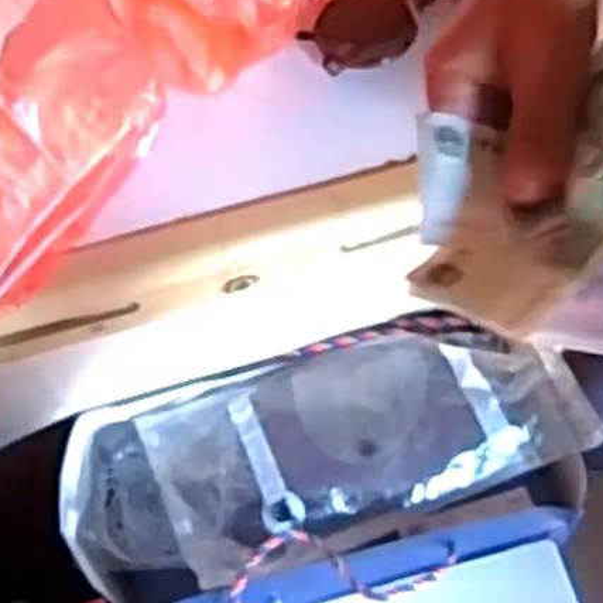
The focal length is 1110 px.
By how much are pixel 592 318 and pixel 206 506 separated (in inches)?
15.09

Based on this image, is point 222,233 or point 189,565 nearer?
point 222,233

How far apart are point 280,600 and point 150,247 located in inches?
10.20

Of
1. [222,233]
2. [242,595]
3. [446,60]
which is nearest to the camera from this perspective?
[446,60]

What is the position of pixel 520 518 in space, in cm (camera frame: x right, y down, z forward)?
(14.6, 14.5, 72.6)

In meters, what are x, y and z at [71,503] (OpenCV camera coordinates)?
(-0.152, 0.134, 0.735)

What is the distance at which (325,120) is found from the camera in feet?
2.458

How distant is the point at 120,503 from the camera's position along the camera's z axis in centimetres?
73.5

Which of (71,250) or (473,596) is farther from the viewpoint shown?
(473,596)

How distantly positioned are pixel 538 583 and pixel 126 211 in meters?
0.370

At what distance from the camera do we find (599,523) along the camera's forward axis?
62.53 inches

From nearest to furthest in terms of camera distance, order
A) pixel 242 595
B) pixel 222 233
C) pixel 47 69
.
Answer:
pixel 47 69, pixel 222 233, pixel 242 595

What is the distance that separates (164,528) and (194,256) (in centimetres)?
22.3

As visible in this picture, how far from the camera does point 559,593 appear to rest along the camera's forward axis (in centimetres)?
72.1

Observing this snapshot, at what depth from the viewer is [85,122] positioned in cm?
54.2

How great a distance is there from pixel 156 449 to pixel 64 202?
0.247 meters

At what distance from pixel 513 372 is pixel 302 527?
17.3 centimetres

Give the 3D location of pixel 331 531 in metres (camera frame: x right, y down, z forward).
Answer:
(0.019, 0.150, 0.713)

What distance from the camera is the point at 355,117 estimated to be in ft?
2.451

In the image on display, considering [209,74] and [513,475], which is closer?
[209,74]

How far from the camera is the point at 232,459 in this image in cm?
73.2

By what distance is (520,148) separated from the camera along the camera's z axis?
17.96 inches

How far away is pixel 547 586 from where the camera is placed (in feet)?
2.374
